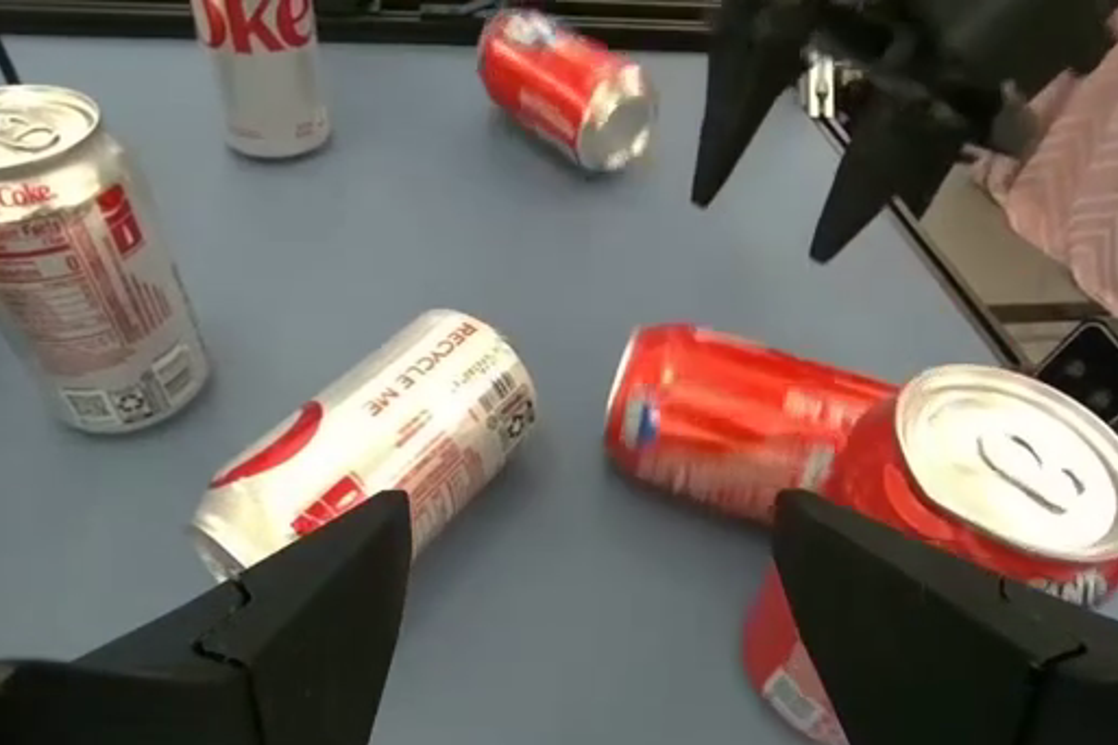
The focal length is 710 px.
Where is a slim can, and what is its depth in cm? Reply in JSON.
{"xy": [731, 412], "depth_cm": 24.5}
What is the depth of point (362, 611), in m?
0.08
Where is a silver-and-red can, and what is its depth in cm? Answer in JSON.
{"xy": [33, 199], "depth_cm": 21.2}
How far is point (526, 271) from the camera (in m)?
0.38
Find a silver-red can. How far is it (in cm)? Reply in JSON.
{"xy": [256, 33], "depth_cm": 37.7}
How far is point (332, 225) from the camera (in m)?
0.39
